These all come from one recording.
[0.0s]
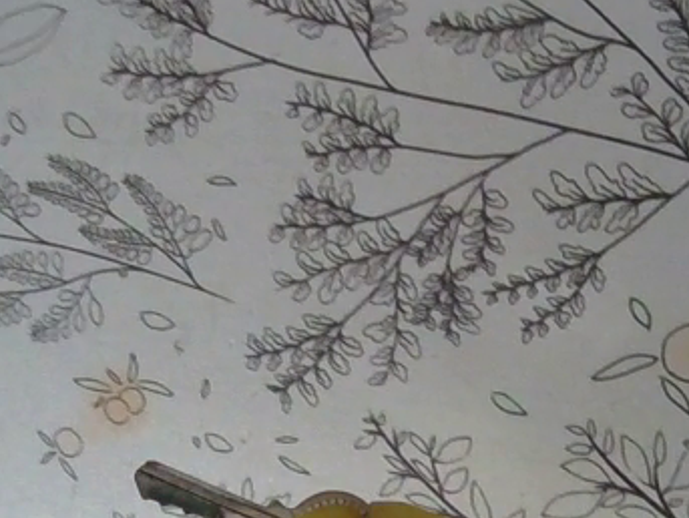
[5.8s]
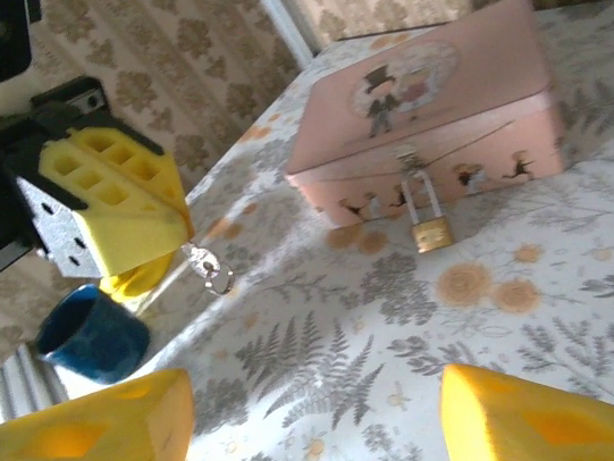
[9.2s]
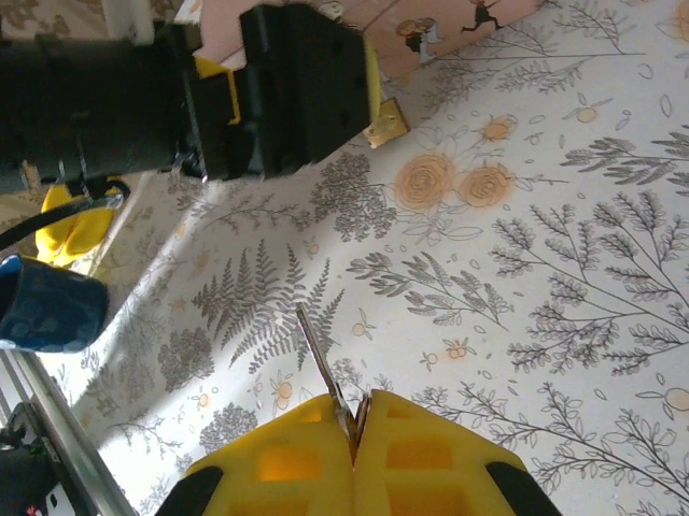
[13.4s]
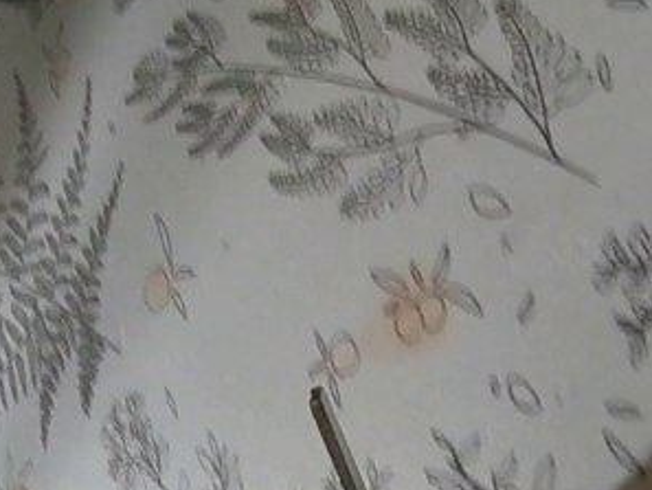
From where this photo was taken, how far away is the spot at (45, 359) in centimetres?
The spot at (45, 359) sits 18.9 cm from the camera.
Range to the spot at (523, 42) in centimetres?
From the viewpoint of this photo, the spot at (523, 42) is 10.3 cm away.
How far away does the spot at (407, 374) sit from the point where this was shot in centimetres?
In camera coordinates, the spot at (407, 374) has a depth of 10.9 cm.
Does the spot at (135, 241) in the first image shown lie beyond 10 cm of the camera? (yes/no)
Yes.
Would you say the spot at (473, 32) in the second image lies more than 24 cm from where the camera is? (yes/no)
Yes.
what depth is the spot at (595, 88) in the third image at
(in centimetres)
The depth at the spot at (595, 88) in the third image is 23.1 cm.
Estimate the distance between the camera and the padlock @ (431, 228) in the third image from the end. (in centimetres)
The padlock @ (431, 228) in the third image from the end is at a depth of 37.6 cm.
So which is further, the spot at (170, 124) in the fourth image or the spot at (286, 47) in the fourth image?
As for the spot at (170, 124) in the fourth image and the spot at (286, 47) in the fourth image, the farther away is the spot at (170, 124) in the fourth image.
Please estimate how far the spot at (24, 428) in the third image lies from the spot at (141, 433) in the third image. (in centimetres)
Measured in 3D, the distance from the spot at (24, 428) in the third image to the spot at (141, 433) in the third image is 19.7 cm.
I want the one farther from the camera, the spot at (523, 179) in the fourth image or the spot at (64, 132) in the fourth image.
Out of the spot at (523, 179) in the fourth image and the spot at (64, 132) in the fourth image, the one further from the camera is the spot at (64, 132) in the fourth image.
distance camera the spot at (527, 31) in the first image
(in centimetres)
The camera sees the spot at (527, 31) in the first image at a depth of 11.4 cm.
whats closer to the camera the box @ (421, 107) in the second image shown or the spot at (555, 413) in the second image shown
When the box @ (421, 107) in the second image shown and the spot at (555, 413) in the second image shown are compared by distance to the camera, the closer is the spot at (555, 413) in the second image shown.
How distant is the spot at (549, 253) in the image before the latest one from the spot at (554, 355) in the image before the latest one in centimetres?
A string stretched from the spot at (554, 355) in the image before the latest one to the spot at (549, 253) in the image before the latest one would measure 5.2 cm.
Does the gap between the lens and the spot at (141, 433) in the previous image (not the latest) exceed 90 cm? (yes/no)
No.
